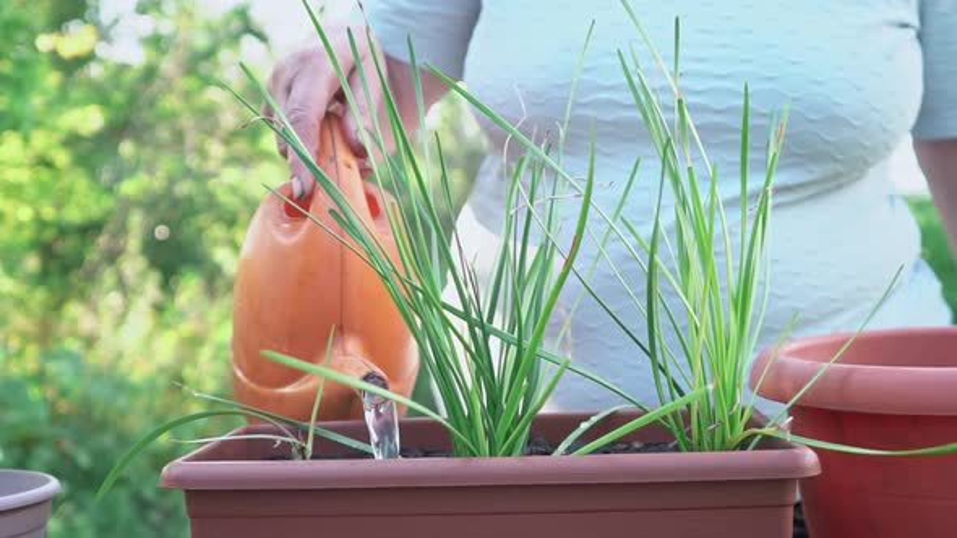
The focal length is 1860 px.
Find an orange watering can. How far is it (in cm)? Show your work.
Pixel: (317, 297)
Edge pixels: (304, 420), (330, 115)
Span in pixels = √((330 − 304)² + (420 − 115)²) = 306 px
Real span ≈ 23.3 cm
Depth = focal length × real span / span in pixels = 1860 × 23.3 / 306 = 141.6 cm
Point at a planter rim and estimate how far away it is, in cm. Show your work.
Pixel: (482, 467)
Edge pixels: (161, 477), (818, 462)
Span in pixels = √((818 − 161)² + (477 − 462)²) = 657 px
Real span ≈ 39.4 cm
Depth = focal length × real span / span in pixels = 1860 × 39.4 / 657 = 111.5 cm
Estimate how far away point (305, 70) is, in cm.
154.8
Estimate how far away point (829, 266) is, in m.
1.693
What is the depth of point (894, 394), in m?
1.182
